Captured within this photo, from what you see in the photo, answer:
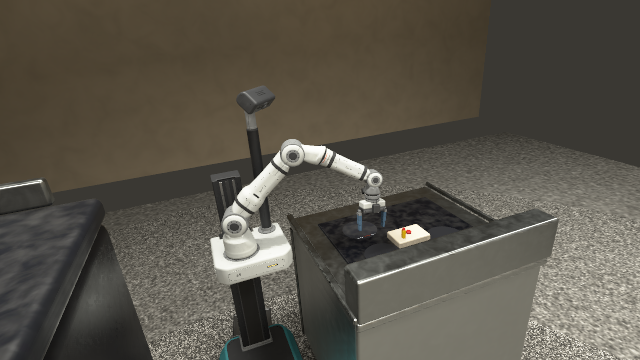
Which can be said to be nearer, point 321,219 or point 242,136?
point 321,219

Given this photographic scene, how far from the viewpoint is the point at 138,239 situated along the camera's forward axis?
3.77m

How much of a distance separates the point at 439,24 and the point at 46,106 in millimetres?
6613

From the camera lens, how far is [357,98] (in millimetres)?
6487

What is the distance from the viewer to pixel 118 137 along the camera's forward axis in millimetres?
5289

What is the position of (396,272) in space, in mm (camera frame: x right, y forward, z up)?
(271, 1226, -327)

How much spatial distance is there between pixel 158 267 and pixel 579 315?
3434 millimetres

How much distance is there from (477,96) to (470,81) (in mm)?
410

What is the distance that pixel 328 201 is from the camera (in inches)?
169.49

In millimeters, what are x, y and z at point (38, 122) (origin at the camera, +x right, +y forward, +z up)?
(-3955, 4868, 808)

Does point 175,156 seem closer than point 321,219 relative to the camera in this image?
No

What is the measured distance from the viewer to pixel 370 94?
21.504 feet

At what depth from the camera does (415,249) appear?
1.33 m

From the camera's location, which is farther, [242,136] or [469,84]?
[469,84]

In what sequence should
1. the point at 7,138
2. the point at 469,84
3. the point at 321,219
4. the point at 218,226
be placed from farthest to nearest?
the point at 469,84 → the point at 7,138 → the point at 218,226 → the point at 321,219

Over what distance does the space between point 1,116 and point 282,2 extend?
4271 millimetres

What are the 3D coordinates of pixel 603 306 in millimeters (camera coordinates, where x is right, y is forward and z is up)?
(2013, 2460, -898)

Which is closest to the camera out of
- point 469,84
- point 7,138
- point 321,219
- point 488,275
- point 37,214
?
point 37,214

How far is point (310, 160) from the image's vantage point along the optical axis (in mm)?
1432

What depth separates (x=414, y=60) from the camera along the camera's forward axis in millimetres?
6641

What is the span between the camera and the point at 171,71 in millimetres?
5241

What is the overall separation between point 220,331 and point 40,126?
14.526 ft

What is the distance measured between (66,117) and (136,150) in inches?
38.93
